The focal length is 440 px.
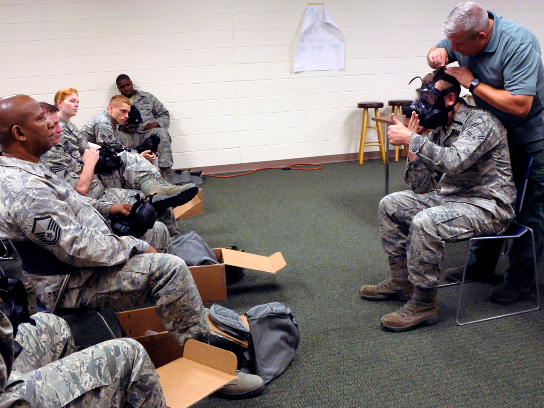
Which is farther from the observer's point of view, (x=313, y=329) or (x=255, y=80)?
(x=255, y=80)

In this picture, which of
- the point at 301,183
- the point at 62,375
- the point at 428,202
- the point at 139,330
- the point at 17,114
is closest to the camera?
the point at 62,375

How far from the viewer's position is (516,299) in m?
2.43

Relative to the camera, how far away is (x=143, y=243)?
187 cm

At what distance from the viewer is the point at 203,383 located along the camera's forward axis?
1.60 m

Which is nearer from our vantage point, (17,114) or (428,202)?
(17,114)

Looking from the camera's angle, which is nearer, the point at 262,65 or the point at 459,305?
the point at 459,305

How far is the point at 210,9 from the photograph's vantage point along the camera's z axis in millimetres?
5296

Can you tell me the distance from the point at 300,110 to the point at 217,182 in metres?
1.50

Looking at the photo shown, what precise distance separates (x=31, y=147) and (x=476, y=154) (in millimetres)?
1931

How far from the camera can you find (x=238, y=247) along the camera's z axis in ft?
10.9

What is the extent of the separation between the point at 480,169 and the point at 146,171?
2.15 m

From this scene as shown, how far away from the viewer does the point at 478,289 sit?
102 inches

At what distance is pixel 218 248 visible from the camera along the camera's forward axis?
2708 millimetres

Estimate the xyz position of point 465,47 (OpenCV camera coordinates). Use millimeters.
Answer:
(964, -784, 2251)

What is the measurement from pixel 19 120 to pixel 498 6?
20.6ft

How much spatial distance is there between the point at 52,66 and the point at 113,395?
492cm

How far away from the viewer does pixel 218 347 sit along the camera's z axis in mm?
1925

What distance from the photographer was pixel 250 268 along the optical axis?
8.27 feet

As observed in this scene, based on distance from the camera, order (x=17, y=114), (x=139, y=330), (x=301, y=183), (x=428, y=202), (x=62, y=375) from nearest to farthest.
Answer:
(x=62, y=375), (x=17, y=114), (x=139, y=330), (x=428, y=202), (x=301, y=183)

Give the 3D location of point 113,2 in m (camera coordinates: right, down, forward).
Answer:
(-1.83, -2.32, 5.05)

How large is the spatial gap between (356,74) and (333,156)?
1112 mm

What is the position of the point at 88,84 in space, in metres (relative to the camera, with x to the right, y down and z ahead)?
(-2.18, -1.41, 5.18)
